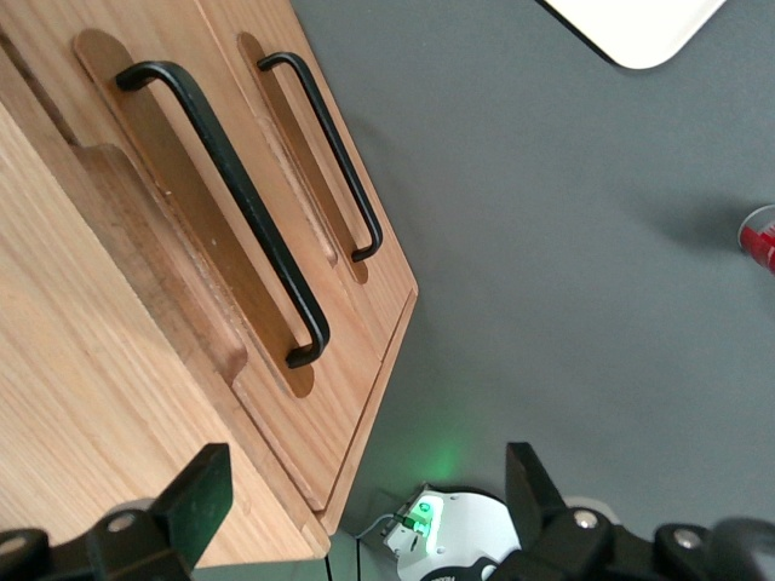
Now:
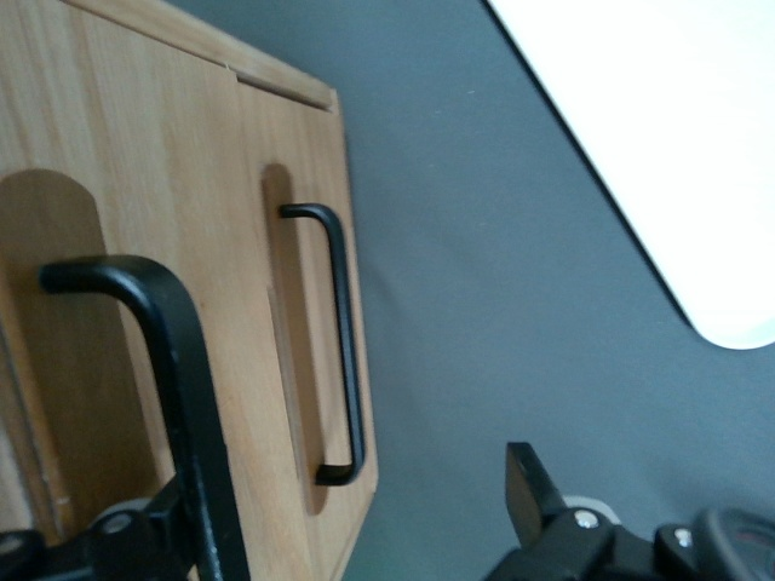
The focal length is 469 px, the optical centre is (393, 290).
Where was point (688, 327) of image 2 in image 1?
[612, 64]
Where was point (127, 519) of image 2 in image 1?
on the gripper
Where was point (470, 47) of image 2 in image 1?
out of view
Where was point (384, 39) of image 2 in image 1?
out of view
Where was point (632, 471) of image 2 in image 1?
[609, 206]
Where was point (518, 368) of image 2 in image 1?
[492, 153]
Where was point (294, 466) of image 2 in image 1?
[331, 244]
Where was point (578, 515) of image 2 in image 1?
on the gripper
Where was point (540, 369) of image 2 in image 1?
[509, 147]
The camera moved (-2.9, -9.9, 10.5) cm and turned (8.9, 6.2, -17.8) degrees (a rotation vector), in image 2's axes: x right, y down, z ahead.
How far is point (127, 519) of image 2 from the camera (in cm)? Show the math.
In image 1: it moves with the camera, so can't triangulate
Depth ≈ 9.7 cm
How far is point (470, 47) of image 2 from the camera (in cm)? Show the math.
In image 1: out of view, so can't triangulate
Depth ≈ 32.7 cm
